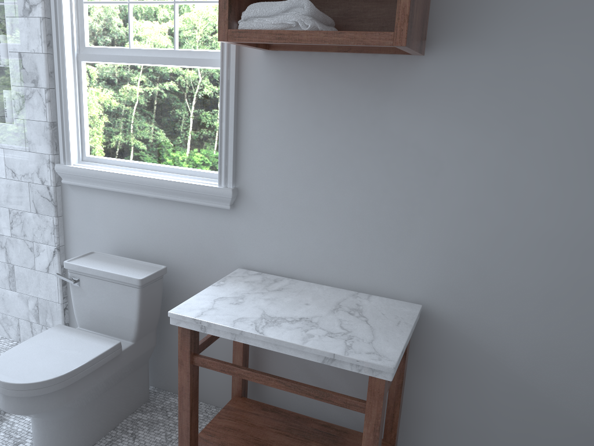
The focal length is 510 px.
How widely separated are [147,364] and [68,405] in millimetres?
529

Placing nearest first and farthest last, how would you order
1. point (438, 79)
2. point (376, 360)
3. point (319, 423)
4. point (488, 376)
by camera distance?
point (376, 360) < point (438, 79) < point (488, 376) < point (319, 423)

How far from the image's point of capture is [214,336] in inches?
82.2

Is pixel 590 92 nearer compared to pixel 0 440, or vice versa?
pixel 590 92

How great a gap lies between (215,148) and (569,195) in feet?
42.1

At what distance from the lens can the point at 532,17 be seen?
1.71 meters

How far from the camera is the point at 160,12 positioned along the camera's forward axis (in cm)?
1380

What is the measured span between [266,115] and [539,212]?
1117 millimetres

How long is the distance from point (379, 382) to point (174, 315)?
757 mm

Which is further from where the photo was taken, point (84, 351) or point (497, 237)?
point (84, 351)

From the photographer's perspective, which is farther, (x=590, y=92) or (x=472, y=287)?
(x=472, y=287)

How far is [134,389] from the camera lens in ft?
8.15

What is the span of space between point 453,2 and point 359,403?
140cm

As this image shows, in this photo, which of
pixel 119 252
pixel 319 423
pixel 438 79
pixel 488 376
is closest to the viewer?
pixel 438 79

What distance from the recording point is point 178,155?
46.1 ft

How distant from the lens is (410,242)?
79.8 inches

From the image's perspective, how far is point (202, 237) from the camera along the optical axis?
2.40m

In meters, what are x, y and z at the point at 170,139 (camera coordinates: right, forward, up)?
(-3.43, 13.98, 2.28)

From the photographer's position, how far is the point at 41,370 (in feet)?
6.51

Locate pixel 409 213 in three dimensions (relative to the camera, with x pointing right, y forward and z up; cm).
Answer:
(44, 200, 4)

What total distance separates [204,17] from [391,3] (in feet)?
43.5

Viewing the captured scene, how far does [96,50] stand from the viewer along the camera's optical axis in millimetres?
2479

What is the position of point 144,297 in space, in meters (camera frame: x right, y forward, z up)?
(-0.68, 2.30, -0.33)
